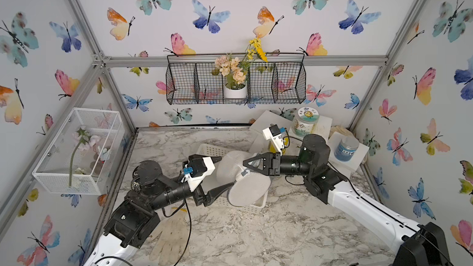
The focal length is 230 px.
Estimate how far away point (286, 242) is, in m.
0.864
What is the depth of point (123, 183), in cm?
102.9
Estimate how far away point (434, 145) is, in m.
0.755
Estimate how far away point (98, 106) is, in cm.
100.1
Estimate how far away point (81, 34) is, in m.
0.848
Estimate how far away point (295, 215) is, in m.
0.932
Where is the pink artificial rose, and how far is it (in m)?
(82, 139), 0.756 m
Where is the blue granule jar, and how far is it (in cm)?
(344, 151), 86.2 cm
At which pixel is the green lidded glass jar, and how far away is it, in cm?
(307, 116), 83.6 cm
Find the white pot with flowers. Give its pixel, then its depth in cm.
(233, 70), 82.4 cm
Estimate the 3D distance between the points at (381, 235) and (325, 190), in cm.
14.2
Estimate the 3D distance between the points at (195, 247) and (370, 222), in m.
0.597
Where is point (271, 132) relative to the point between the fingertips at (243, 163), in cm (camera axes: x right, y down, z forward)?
8.0, -9.1, -0.9
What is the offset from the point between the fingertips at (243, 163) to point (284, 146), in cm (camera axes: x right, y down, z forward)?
11.8, -5.1, 0.0
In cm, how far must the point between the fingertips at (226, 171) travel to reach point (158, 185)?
18.2
